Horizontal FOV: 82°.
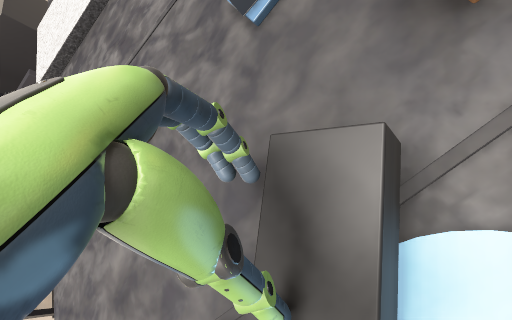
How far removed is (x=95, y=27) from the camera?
2.089 feet

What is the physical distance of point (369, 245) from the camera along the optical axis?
155 mm

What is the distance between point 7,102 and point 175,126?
0.12 meters

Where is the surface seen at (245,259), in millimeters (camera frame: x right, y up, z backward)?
(-5, -43, -129)

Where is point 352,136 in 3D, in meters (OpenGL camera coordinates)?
(0.057, 0.014, -0.176)

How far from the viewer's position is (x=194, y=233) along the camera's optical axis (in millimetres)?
92

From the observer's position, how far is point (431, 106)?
0.19m

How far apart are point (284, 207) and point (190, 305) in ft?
0.49

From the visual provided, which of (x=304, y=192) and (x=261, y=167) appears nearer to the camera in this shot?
(x=304, y=192)

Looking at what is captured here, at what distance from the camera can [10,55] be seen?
4.365 ft

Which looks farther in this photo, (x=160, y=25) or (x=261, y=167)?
(x=160, y=25)

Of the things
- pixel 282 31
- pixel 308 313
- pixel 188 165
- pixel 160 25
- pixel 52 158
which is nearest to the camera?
pixel 52 158

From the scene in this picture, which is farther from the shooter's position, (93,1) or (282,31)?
(93,1)

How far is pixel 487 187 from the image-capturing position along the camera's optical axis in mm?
164

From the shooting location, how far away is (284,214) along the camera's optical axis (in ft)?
0.62

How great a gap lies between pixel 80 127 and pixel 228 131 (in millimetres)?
117

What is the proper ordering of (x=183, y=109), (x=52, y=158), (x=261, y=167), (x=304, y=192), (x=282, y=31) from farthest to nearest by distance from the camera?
(x=282, y=31) > (x=261, y=167) > (x=304, y=192) > (x=183, y=109) > (x=52, y=158)

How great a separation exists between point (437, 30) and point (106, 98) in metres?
0.22

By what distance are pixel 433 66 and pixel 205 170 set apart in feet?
0.70

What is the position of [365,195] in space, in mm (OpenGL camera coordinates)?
(60, -19, -163)

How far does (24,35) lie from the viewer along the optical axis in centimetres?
129.7

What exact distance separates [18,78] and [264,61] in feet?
5.32

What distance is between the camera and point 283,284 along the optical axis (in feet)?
0.58
